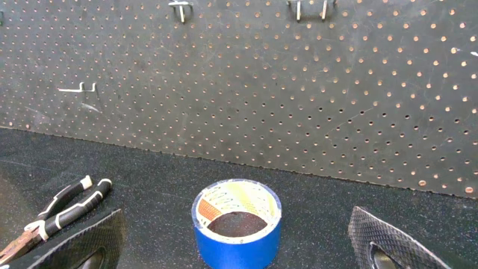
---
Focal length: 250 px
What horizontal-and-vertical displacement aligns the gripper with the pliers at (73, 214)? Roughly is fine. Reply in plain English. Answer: Pointing the fingers straight at the pliers at (73, 214) calls for a shift of 21 cm left and 16 cm down.
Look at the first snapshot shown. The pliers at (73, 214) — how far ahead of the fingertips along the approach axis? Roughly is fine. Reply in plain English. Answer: Projected onto the approach axis, the distance from the fingertips to the pliers at (73, 214) comes to 15 cm.
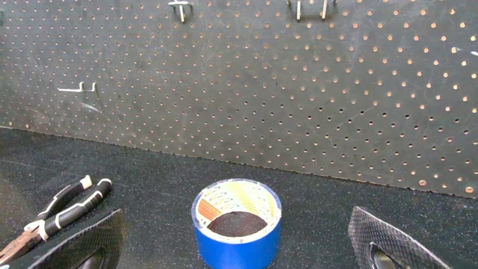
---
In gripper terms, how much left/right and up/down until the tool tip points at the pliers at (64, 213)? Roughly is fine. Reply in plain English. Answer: For a straight-on approach to the pliers at (64, 213), shift the end effector 22 cm left and 15 cm down.
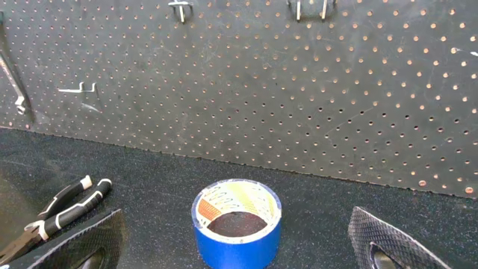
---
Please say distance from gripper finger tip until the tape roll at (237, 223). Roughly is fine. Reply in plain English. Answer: The tape roll at (237, 223) is located 21 cm from the end effector's fingertips.
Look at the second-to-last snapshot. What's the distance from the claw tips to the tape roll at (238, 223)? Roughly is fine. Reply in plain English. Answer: The gap between the jaw tips and the tape roll at (238, 223) is about 21 cm.
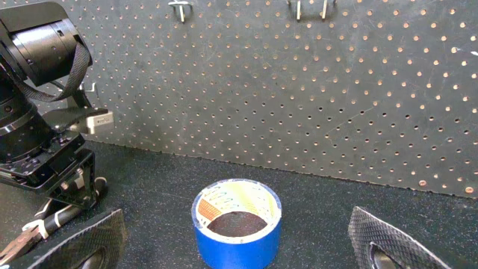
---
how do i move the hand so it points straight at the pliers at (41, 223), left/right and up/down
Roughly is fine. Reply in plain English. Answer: The sideways and vertical offset from the gripper's axis to the pliers at (41, 223) is 23 cm left and 15 cm down.
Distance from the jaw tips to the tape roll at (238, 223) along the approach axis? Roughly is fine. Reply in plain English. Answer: Moving straight along its axis, the tool tip reaches the level of the tape roll at (238, 223) after 14 cm.
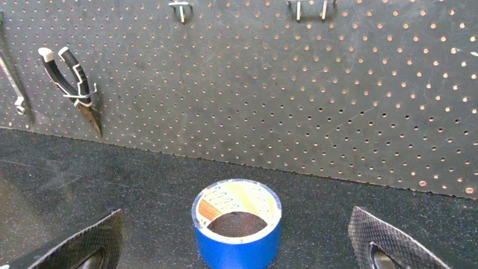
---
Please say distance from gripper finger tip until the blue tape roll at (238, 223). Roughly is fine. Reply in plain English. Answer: The gap from the gripper tips to the blue tape roll at (238, 223) is around 21 cm.
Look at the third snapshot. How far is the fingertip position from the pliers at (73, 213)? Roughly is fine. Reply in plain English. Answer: The separation between the fingertips and the pliers at (73, 213) measures 30 cm.
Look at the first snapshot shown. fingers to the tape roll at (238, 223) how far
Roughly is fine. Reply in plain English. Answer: The distance from the fingertips to the tape roll at (238, 223) is 21 cm.
